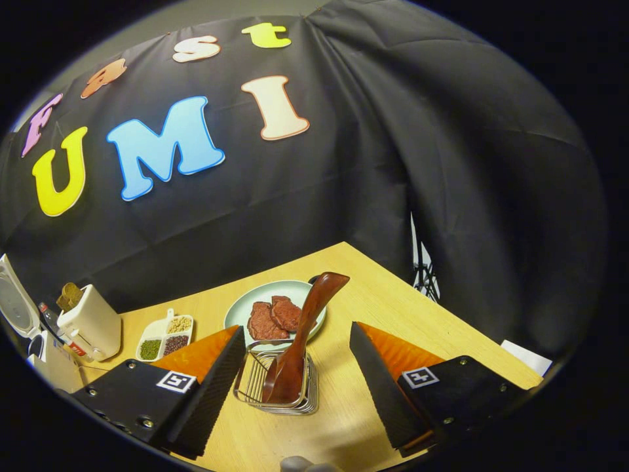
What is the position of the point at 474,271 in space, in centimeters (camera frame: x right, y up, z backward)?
(47.6, -11.1, -48.4)

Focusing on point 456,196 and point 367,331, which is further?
point 456,196

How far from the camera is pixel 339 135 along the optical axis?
59.9 cm

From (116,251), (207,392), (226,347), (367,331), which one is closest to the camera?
(207,392)

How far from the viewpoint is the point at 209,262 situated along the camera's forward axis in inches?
22.16

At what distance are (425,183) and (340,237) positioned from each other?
1.106 feet

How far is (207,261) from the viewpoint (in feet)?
1.835

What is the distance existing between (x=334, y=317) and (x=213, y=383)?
293 mm

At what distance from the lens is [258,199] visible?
575mm

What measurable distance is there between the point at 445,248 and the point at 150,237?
874mm

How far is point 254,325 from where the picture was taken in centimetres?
32.1

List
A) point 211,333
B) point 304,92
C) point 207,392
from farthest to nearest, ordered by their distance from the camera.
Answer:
point 304,92 > point 211,333 > point 207,392

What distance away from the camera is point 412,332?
264 millimetres

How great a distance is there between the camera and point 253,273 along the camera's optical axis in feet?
2.036

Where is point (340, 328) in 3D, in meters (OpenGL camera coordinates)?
(0.045, -0.169, -0.309)

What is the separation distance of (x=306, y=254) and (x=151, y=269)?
0.501 metres

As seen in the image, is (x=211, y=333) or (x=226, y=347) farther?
(x=211, y=333)

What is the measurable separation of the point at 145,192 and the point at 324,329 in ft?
1.963

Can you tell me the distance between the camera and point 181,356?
0.079m

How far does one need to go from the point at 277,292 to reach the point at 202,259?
29.0 cm

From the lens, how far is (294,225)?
627 mm

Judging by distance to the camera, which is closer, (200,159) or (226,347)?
(226,347)

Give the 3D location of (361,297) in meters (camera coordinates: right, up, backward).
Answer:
(0.089, -0.130, -0.371)
